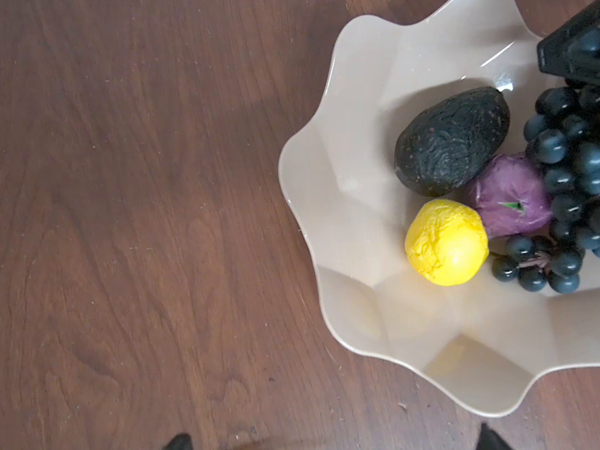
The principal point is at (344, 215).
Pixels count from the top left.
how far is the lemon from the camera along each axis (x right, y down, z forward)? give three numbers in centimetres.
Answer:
(6.9, 0.4, 24.5)
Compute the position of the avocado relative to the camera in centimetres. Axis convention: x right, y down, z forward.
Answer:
(7.2, -5.4, 23.8)
